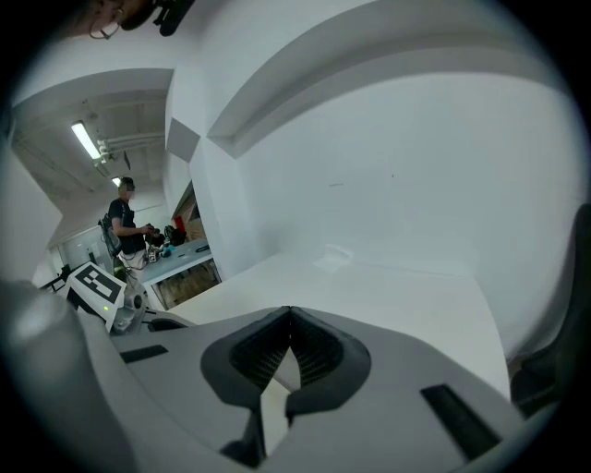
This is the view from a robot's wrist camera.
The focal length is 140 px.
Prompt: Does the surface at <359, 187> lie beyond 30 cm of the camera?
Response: yes

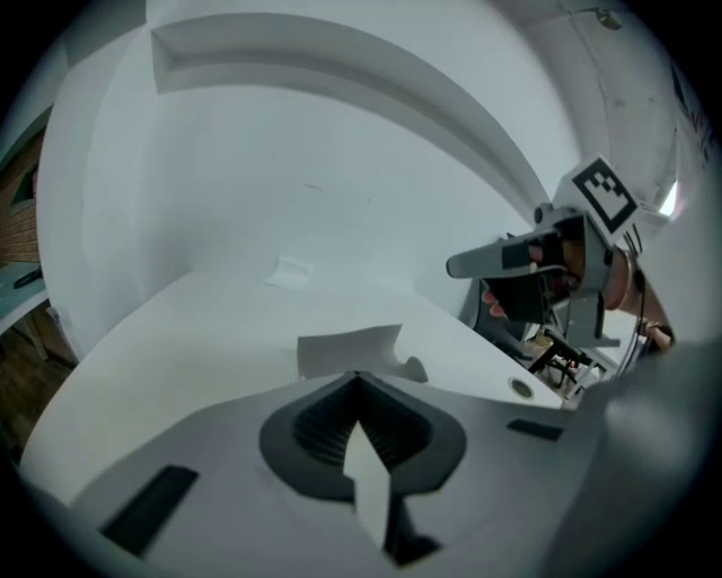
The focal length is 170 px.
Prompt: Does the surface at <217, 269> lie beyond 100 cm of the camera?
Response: no

